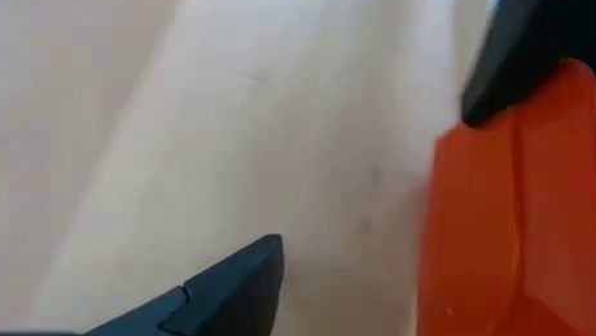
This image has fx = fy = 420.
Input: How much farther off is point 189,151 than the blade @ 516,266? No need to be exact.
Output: That's about 0.05 m.
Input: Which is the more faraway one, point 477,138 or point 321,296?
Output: It would be point 321,296.
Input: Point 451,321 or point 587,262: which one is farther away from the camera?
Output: That's point 451,321.
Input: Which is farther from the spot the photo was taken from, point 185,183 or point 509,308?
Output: Point 185,183 is the farther one.
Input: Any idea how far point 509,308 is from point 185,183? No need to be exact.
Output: roughly 0.09 m
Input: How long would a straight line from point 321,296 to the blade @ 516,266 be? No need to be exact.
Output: Looks like 0.06 m.
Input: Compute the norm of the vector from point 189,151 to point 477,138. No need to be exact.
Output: It comes to 0.08 m.
